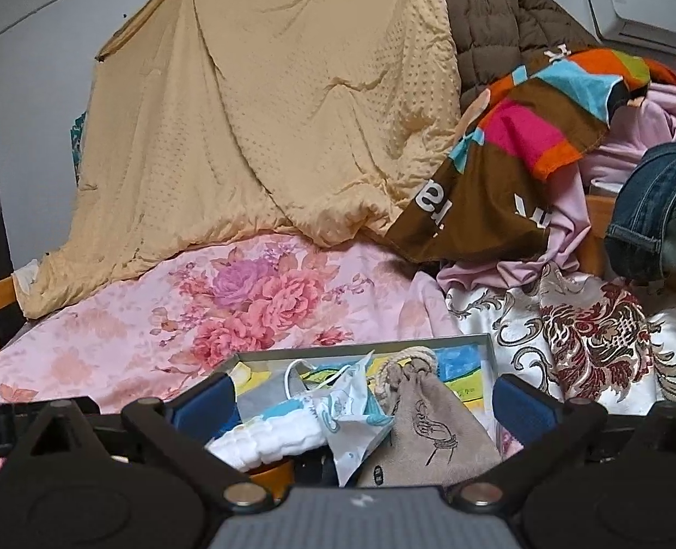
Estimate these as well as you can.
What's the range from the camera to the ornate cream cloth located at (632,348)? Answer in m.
0.256 m

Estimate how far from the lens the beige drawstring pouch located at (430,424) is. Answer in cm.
27.6 cm

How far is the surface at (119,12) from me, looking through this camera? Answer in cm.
110.0 cm

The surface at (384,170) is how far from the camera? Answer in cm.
89.6 cm

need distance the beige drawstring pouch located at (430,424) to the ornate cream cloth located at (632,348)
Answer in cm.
17.6 cm

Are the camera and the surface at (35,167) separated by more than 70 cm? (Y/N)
Y

